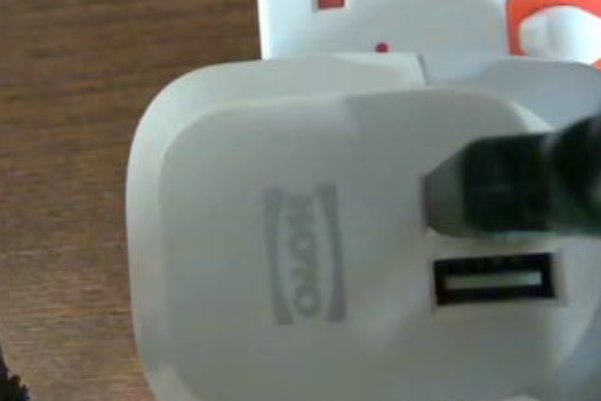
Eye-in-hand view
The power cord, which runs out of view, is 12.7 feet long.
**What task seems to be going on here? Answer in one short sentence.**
A plug seems to be getting put into or pulled out of a port on a white charger.

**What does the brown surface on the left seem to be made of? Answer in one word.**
Wood

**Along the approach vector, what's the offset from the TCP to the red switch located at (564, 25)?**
3.9 cm

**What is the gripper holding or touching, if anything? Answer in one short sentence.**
No gripper can be clearly made out, so it's not possible to tell what it is holding or touching.

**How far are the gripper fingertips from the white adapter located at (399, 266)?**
3.2 cm

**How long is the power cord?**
12.7 feet

